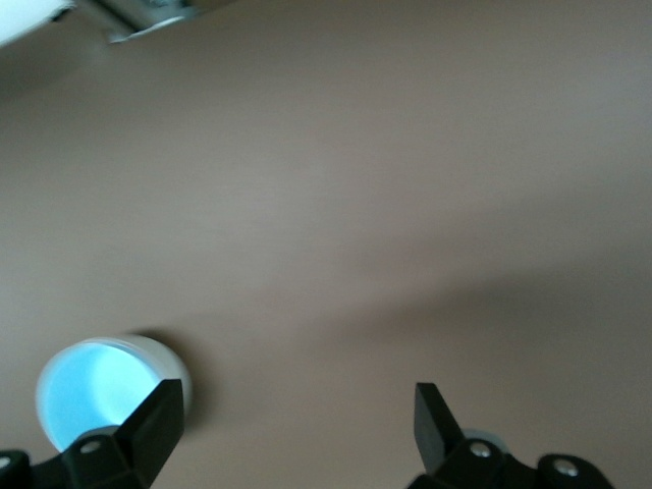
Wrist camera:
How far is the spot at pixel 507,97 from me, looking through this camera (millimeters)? 337 millimeters.
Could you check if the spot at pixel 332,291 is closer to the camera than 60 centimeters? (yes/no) Yes.
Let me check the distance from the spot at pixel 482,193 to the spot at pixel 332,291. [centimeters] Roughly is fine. 16 centimeters.
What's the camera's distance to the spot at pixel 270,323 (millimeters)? 379 millimeters.
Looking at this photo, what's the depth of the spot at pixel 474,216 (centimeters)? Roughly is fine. 35 centimeters.
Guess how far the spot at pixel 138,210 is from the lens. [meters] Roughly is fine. 0.39 meters.
